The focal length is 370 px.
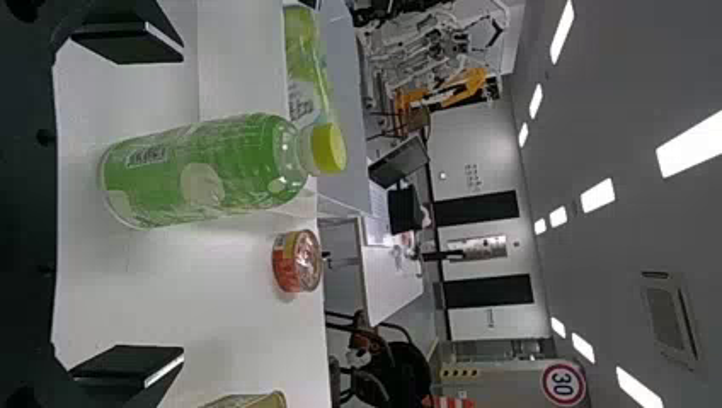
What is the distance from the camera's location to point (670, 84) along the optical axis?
3032mm

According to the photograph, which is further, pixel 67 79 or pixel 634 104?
pixel 634 104

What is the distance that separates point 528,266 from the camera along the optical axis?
307.27 inches

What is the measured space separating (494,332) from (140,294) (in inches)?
345.72

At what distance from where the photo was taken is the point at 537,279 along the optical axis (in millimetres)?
7805

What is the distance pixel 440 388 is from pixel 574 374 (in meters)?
3.274

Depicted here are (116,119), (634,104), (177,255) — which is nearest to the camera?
(116,119)

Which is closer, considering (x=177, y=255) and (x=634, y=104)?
(x=177, y=255)

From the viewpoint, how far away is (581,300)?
5.894 m

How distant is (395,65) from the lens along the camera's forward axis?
15.748ft

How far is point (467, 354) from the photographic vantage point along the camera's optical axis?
8.212m

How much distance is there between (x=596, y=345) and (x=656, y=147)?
347.9cm

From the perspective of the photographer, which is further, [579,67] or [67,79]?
[579,67]

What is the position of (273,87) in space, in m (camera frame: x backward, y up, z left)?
(-0.316, 0.099, 0.080)

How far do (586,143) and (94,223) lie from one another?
567.7 cm

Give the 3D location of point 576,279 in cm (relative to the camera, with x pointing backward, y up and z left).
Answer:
(-601.4, -127.0, -343.0)

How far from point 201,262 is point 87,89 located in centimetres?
15.3

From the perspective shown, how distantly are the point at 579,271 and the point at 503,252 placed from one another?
2.197 meters

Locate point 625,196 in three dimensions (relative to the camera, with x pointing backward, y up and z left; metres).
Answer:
(-4.025, 0.065, -2.842)

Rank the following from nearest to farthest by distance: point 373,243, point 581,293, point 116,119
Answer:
point 116,119
point 373,243
point 581,293

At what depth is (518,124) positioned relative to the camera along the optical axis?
7.866 metres

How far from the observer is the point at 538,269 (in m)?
7.772

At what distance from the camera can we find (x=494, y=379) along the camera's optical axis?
6673mm
